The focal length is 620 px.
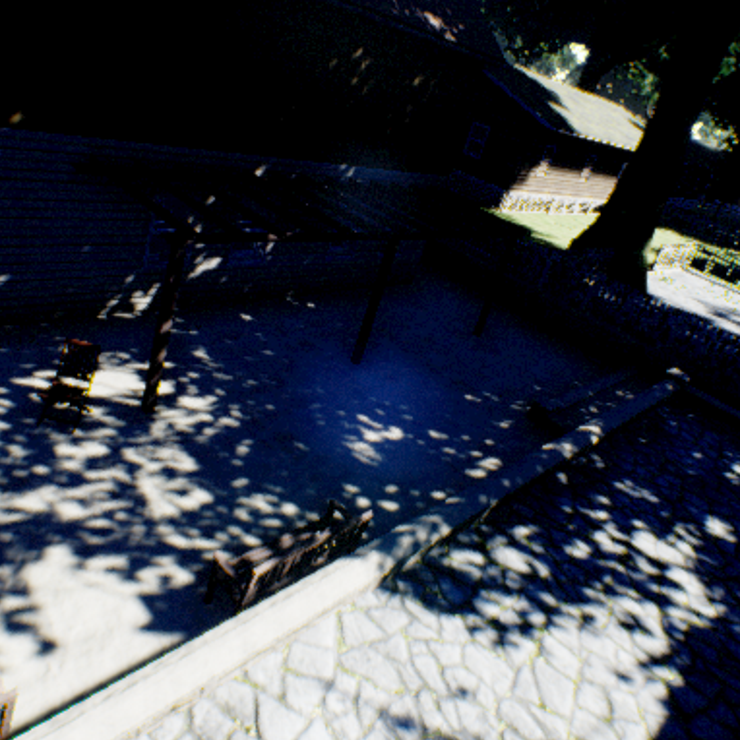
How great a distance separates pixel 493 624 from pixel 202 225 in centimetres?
930

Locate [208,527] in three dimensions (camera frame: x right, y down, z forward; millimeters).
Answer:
(-2086, 1956, 8377)

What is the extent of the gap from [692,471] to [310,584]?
808 cm

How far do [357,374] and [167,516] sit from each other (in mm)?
5578

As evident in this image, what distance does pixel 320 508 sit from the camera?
9.30m

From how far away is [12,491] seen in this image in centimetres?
795

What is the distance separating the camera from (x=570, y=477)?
10019 mm

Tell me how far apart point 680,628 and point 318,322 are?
9.46m

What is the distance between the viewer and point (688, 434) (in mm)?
12707

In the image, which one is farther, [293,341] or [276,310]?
[276,310]

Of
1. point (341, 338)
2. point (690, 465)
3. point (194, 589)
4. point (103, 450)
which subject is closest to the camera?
point (194, 589)

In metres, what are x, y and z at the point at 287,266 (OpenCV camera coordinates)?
(-2.01, -2.63, 14.97)

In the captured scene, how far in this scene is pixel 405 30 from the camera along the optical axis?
12.9 metres

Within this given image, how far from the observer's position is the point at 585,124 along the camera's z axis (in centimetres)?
3048

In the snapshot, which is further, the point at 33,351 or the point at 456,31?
the point at 456,31

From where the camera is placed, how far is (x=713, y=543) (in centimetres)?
958

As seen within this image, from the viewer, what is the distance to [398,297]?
1777cm

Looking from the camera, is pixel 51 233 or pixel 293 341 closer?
pixel 51 233

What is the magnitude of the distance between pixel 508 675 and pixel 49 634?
15.0 feet

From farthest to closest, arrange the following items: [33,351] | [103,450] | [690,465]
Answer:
[690,465], [33,351], [103,450]

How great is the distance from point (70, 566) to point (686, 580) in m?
7.66

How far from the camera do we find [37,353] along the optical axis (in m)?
10.5

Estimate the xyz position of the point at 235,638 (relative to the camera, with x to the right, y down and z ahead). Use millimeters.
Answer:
(-1131, 2195, 5593)
